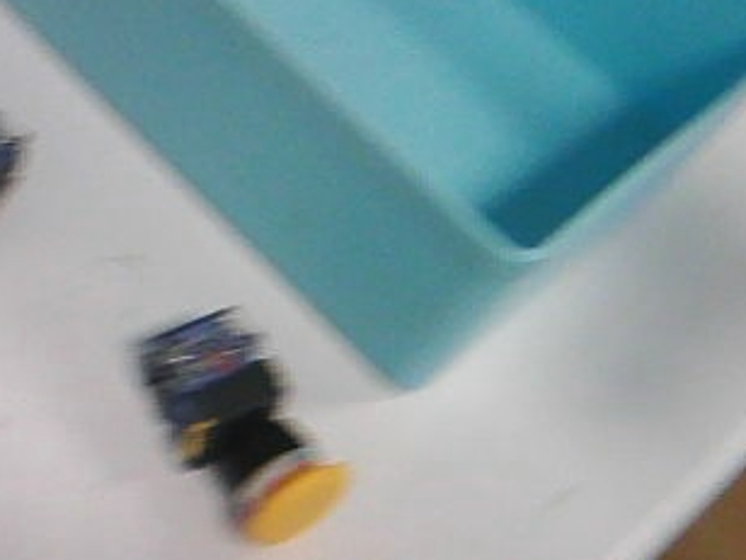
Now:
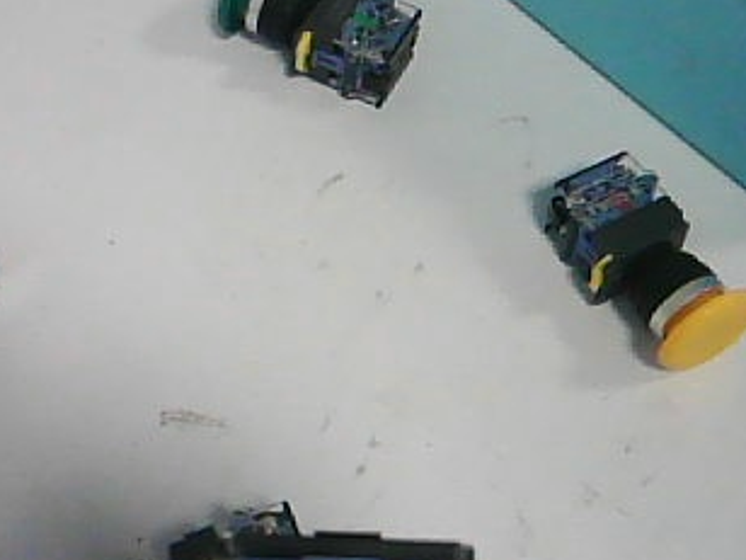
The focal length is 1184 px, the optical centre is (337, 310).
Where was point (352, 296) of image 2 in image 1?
out of view
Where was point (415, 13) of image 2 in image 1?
[22, 134]
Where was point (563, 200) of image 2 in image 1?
[160, 356]
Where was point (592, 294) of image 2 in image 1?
[184, 461]
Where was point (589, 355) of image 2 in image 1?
[178, 528]
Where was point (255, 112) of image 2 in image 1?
out of view
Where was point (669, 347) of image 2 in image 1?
[260, 522]
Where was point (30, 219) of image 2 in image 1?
out of view
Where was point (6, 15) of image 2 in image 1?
out of view
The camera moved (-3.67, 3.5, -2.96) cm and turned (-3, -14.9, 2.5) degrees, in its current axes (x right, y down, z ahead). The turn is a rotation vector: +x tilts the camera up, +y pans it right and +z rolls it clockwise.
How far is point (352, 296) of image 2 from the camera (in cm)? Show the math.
Match in image 1: out of view, so can't triangulate
Depth ~ 43.5 cm
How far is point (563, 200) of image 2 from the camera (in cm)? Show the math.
Match in image 1: (160, 356)
Lens distortion: small
Without the rotation = (160, 356) rotated by (3, 14.9, -2.5) degrees = (471, 294)
Parallax in y = 294 - 200 = 94 px
Pixels from centre = 294 - 310 = -16 px
Depth = (focal length * move down - pixels from centre * move ahead) / parallax = (1184 * 3.5 - (-16) * (-2.96)) / 94 = (4144 - 47.36) / 94 = 4096.64 / 94 = 43.6 cm
